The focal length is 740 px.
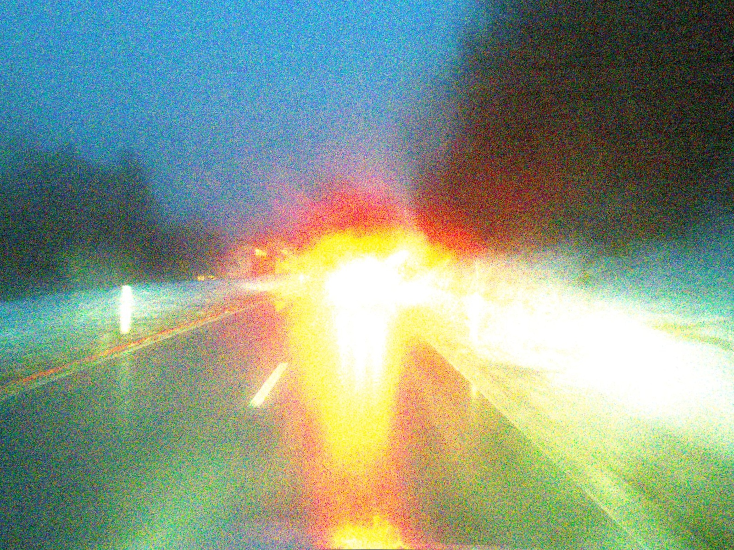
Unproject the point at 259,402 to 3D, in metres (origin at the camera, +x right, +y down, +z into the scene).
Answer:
(-1.24, 1.40, 8.55)

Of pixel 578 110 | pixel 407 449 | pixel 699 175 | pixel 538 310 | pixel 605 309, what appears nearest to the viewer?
pixel 407 449

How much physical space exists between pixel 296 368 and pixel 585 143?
45.6ft

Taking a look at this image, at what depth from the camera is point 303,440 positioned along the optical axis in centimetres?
667

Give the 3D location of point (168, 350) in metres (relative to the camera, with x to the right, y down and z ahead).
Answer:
(-3.66, 1.33, 13.66)

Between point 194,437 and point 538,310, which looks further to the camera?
point 538,310

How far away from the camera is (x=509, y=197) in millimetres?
29294

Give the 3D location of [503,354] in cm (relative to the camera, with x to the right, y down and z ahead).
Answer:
(262, 146, 1421)

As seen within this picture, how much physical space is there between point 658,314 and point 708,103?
16.0ft

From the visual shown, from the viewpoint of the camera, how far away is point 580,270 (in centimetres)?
1668

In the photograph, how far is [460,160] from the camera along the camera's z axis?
37.6 metres

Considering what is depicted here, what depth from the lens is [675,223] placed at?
47.3ft

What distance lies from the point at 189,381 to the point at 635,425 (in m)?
5.65

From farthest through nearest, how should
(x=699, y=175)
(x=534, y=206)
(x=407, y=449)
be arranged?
1. (x=534, y=206)
2. (x=699, y=175)
3. (x=407, y=449)

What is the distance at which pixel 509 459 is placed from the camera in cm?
615

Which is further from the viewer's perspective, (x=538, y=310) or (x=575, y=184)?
(x=575, y=184)

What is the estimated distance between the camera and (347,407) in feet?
26.7

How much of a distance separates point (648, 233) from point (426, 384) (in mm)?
7621

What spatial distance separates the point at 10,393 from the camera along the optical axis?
28.4 ft

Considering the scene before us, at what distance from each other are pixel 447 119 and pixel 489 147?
6.90m

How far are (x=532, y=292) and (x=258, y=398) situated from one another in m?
10.8

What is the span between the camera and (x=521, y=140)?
27398mm

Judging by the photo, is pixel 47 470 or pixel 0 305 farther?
pixel 0 305
